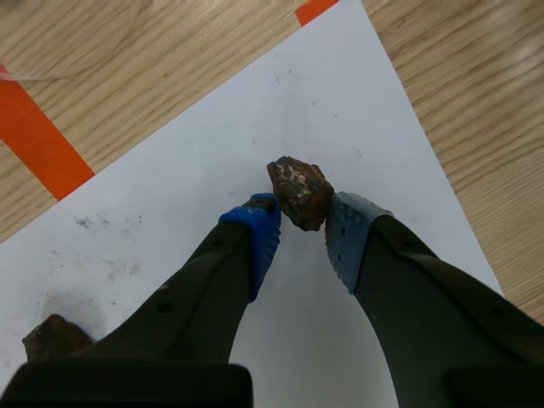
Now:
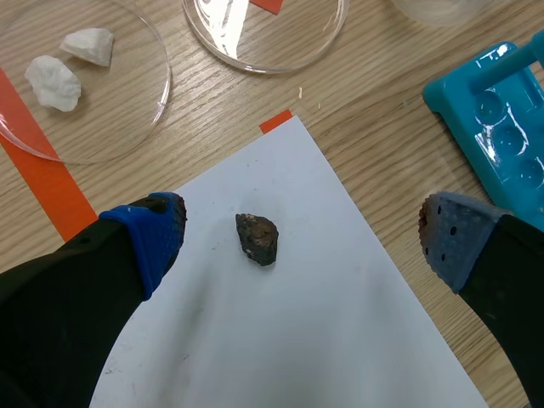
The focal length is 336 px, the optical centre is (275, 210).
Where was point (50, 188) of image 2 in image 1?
[8, 115]
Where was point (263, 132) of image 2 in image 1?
[301, 22]
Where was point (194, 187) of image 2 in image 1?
[202, 110]
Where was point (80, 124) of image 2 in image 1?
[22, 13]
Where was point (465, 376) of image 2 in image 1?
hidden
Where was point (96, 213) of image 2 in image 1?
[77, 150]
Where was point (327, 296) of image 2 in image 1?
hidden
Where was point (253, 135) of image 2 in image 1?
[286, 28]
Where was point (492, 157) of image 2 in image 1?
out of view
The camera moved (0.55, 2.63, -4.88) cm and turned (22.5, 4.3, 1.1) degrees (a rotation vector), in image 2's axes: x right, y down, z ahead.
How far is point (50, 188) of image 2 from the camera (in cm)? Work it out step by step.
Match in image 1: (8, 115)
Lens distortion: small
Corrected for the turn = (8, 115) rotated by (-22.5, -4.3, -1.1) degrees = (-27, 253)
Parallax in x = -27 - 50 = -77 px
Pixels from centre = -27 - 275 = -302 px
Depth = (focal length × move right - pixels from centre × move ahead) / parallax = (336 × 0.55 - (-302) × (-4.88)) / (-77) = (184.8 - 1473.76) / (-77) = -1288.96 / (-77) = 16.7 cm
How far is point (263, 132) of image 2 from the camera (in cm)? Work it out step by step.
Match in image 1: (301, 22)
Lens distortion: small
Corrected for the turn = (301, 22) rotated by (-22.5, -4.3, -1.1) degrees = (272, 170)
Parallax in y = 170 - 132 = 38 px
Pixels from centre = 170 - 210 = -40 px
Depth = (focal length × move down - pixels from centre × move ahead) / parallax = (336 × 2.63 - (-40) × (-4.88)) / 38 = (883.68 - 195.2) / 38 = 688.48 / 38 = 18.1 cm
